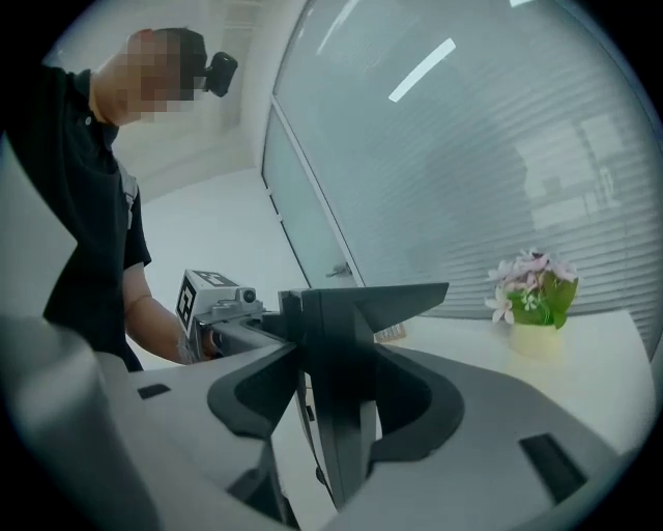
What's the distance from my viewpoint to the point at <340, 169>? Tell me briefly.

About 60.5 cm.

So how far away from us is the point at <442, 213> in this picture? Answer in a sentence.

That's 36.6 cm.

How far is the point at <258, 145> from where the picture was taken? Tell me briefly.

124.4 cm from the camera.

